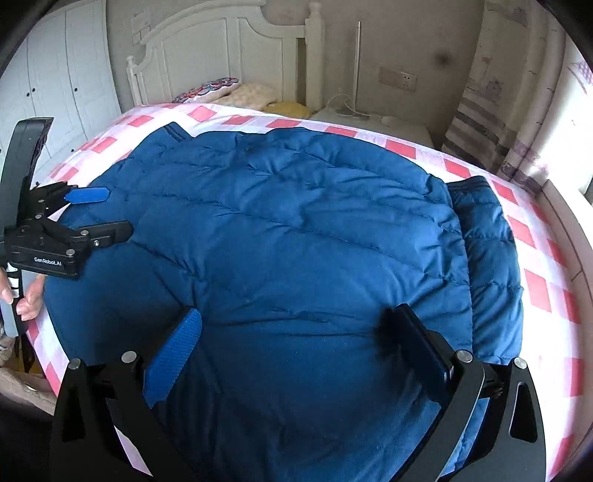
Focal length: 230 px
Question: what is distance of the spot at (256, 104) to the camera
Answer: 891 mm

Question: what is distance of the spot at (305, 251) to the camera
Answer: 126 mm

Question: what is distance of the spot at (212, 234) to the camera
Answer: 138 mm

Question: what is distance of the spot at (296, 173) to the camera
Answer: 175 mm

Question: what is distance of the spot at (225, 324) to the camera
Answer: 109 mm

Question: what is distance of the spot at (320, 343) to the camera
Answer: 100 mm

